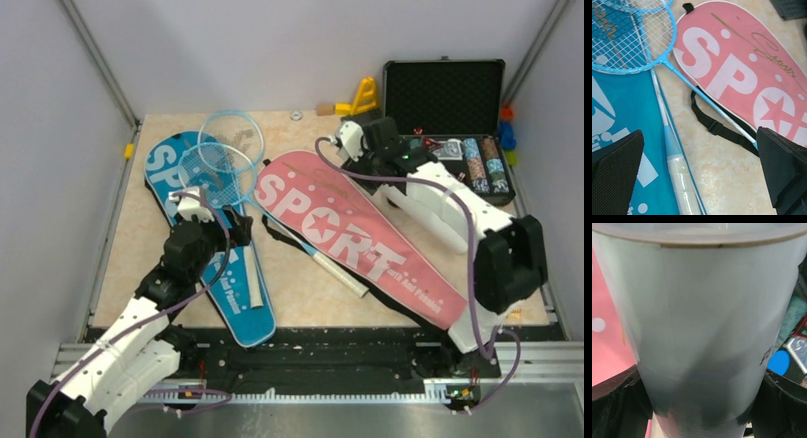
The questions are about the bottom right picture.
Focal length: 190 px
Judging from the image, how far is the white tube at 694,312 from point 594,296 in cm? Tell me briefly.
The white tube at 694,312 and point 594,296 are 19.7 cm apart.
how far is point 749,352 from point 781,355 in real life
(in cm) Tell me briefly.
As the crow flies, point 781,355 to point 749,352 is 27.3 cm.
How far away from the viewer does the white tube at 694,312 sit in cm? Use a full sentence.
The picture puts the white tube at 694,312 at a depth of 5.4 cm.
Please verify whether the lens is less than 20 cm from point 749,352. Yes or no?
yes
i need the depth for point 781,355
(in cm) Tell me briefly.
The depth of point 781,355 is 31.2 cm.
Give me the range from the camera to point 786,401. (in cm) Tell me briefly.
The camera's distance to point 786,401 comes out to 6.9 cm.
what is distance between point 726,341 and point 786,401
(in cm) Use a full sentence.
The real-world distance between point 726,341 and point 786,401 is approximately 3.3 cm.
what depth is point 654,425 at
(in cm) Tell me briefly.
The picture puts point 654,425 at a depth of 29.7 cm.
